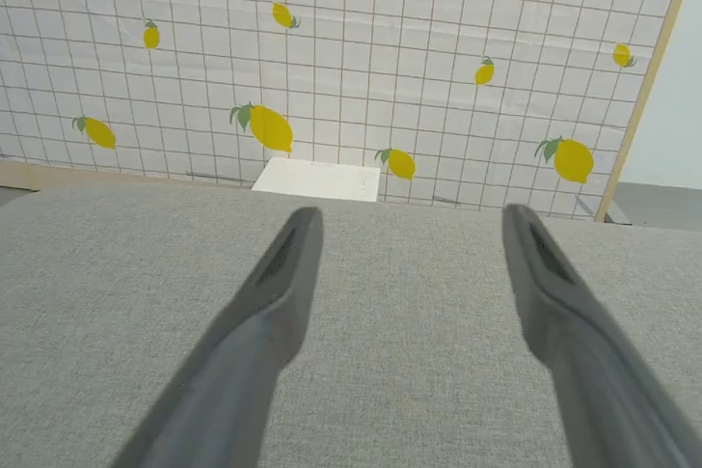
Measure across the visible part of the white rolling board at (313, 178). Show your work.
Real size ≈ 22.4 cm
Endpoints: (261, 173), (378, 185)
Apparent size = sqrt((378 - 261)^2 + (185 - 173)^2) = 118 px
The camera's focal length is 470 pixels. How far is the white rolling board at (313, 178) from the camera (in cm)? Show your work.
Distance = focal length * real size / apparent size = 470 * 22.4 / 118 = 89.2 cm
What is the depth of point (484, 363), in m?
0.266
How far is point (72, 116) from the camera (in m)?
0.909
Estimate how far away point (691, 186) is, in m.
1.136
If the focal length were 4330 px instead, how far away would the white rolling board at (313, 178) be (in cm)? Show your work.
Distance = focal length * real size / apparent size = 4330 * 22.4 / 118 = 822.0 cm
